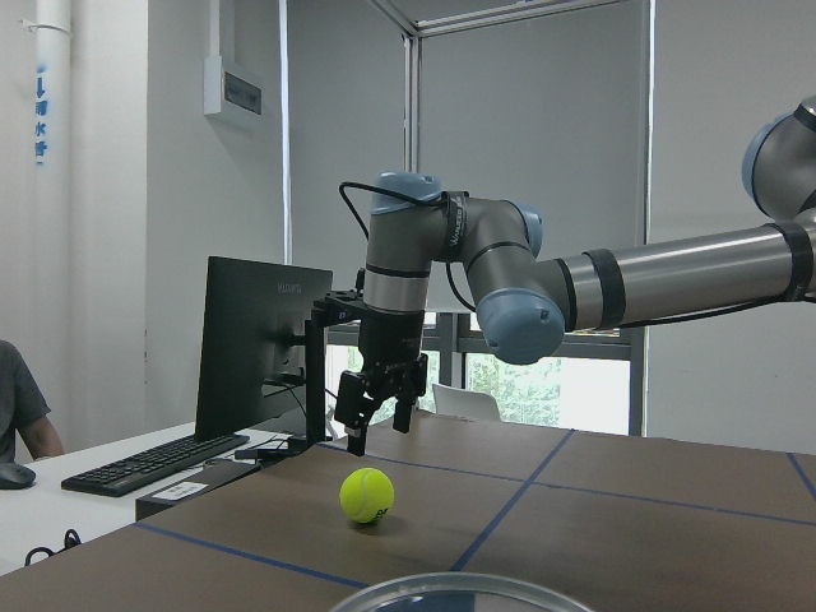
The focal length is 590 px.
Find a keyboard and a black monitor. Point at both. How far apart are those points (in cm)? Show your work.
Keyboard: pixel (148, 466), depth ≈ 123.6 cm
Black monitor: pixel (259, 302), depth ≈ 113.6 cm
Difference across the image ≈ 42.6 cm
Depth difference = 123.6 − 113.6 = 10.0 cm
Straight-line distance = √(difference across the image² + depth difference²) = √(42.6² + 10.0²) = 43.8 cm
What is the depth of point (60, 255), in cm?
226.9
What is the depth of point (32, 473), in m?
1.166
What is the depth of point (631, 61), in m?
2.391
